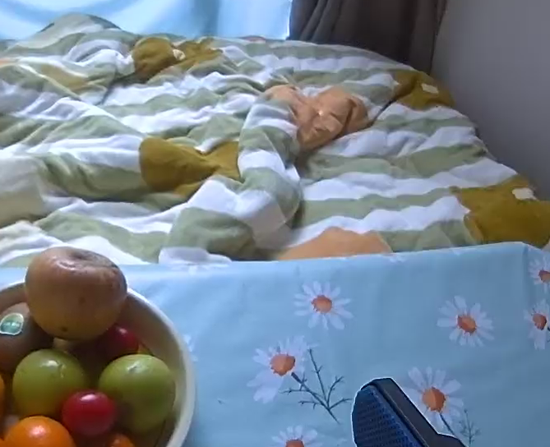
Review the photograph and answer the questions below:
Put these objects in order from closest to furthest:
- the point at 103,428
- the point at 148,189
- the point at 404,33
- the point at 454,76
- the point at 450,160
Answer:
the point at 103,428, the point at 148,189, the point at 450,160, the point at 454,76, the point at 404,33

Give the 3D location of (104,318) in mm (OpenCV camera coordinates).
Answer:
(-114, 65, 326)

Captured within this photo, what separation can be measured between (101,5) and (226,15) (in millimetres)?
397

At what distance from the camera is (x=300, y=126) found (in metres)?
0.96

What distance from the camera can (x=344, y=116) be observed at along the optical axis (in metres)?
1.04

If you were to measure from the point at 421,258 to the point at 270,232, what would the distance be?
27.0cm

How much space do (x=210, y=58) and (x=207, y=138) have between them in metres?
0.29

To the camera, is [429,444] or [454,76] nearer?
[429,444]

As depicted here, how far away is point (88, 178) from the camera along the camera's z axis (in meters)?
0.77

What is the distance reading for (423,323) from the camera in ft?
1.48

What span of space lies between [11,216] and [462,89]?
4.011ft

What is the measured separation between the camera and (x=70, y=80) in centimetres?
99.1

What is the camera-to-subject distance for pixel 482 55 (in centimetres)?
125.6

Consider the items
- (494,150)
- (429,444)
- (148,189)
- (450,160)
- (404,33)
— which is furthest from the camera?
(404,33)

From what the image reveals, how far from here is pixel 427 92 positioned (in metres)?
1.22

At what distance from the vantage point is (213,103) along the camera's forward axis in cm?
104.1

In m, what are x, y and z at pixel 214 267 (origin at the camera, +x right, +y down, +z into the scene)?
(-0.055, 0.040, 0.463)

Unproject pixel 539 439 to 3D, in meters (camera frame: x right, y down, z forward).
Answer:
(0.244, 0.179, 0.372)

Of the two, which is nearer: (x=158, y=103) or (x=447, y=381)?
(x=447, y=381)

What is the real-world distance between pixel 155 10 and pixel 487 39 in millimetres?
982

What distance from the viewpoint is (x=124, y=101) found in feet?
3.39

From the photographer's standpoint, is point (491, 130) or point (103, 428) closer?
point (103, 428)

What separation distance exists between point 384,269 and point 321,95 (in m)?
0.70
